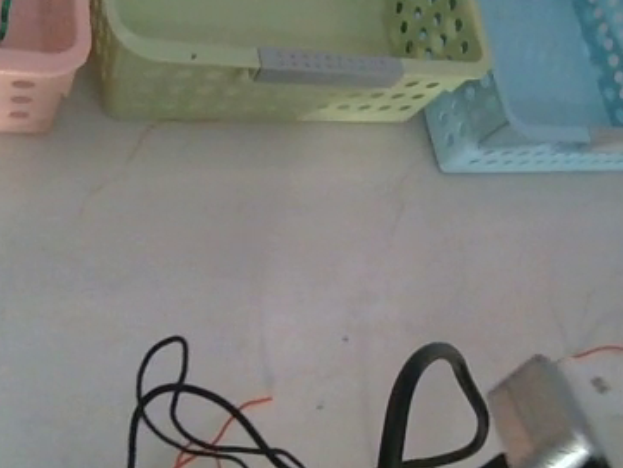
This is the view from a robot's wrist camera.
Looking at the spot at (x=16, y=90) and the spot at (x=292, y=113), what sits nearer the lens is the spot at (x=16, y=90).
The straight-line distance between the spot at (x=497, y=225) and the spot at (x=194, y=201) is 8 inches.
Seen from the camera, the spot at (x=392, y=289) lies at a depth of 16 inches.
Along the camera's viewing axis, the spot at (x=194, y=201) is 15 inches out.
Along the camera's viewing axis, the spot at (x=497, y=225) is 18 inches out.
Relative to the camera, the spot at (x=73, y=237) sits at a depth of 13 inches.
